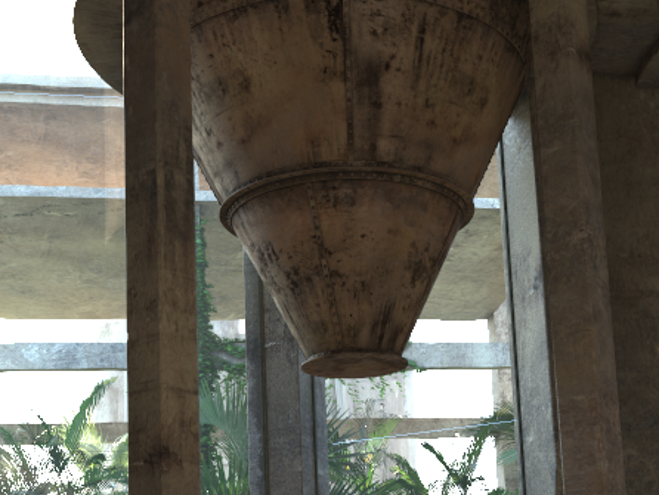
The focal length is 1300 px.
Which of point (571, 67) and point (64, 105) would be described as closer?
point (571, 67)

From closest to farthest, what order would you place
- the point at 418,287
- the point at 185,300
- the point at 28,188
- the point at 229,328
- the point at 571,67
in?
the point at 185,300, the point at 571,67, the point at 418,287, the point at 28,188, the point at 229,328

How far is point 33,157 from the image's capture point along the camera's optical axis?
5078cm

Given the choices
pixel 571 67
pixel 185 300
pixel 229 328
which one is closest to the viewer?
pixel 185 300

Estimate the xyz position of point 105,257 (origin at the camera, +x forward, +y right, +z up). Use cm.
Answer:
(5078, -838, -49)

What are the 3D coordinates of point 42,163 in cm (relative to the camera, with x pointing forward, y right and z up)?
(5079, -1058, 298)

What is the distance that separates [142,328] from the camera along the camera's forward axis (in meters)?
8.36

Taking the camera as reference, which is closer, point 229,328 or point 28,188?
point 28,188

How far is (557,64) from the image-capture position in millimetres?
9351

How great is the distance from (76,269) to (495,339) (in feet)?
56.6

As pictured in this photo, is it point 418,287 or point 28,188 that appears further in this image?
point 28,188

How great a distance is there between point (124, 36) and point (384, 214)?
2147mm

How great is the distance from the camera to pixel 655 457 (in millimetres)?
10610

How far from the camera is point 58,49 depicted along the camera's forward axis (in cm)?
2763

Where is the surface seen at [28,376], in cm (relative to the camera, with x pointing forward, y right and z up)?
(2585, -578, -253)

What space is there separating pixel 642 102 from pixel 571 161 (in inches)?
114

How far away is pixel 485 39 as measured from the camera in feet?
32.3

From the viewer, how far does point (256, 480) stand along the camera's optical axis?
3952 cm

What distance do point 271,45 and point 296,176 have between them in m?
0.92

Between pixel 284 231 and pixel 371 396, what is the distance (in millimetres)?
50880

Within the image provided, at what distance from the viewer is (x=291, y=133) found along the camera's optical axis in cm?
958

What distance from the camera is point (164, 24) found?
8973mm

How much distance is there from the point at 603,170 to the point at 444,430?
42326 millimetres
